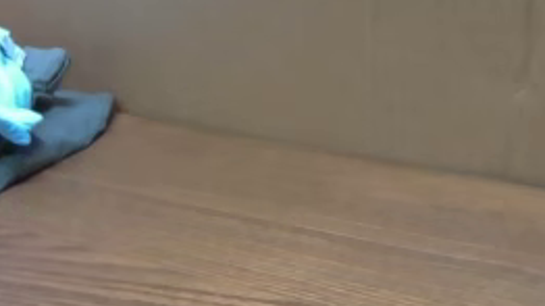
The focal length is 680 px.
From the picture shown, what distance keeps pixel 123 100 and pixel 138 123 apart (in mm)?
45

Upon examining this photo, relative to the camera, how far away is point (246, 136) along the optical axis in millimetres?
750

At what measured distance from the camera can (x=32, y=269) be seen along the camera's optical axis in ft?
1.689

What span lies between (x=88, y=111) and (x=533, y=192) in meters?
0.471

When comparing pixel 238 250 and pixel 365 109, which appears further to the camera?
pixel 365 109

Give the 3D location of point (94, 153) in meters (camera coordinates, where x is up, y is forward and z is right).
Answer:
(-0.001, 0.717, -0.168)

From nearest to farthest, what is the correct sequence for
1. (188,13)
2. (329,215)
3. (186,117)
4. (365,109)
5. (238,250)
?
(238,250) < (329,215) < (365,109) < (188,13) < (186,117)

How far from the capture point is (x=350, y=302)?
44.8cm

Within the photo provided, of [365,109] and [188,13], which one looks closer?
[365,109]

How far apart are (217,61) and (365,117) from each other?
16.9 cm

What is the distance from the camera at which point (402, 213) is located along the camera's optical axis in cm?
56.5

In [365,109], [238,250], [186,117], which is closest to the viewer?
[238,250]

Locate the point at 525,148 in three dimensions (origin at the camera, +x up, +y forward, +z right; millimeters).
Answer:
(5, 596, 234)

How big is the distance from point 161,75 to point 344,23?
23.5 cm

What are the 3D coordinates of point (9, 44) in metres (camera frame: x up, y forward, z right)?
(0.102, 0.720, -0.243)

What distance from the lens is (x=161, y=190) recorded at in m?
0.631

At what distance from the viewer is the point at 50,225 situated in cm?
57.6

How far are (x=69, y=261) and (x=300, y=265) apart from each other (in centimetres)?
16.4

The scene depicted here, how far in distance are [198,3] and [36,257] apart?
0.303 m

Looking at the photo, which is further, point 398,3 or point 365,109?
point 365,109

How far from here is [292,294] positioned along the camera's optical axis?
463 millimetres

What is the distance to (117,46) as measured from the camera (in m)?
0.793

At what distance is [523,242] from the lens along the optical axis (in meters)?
0.508
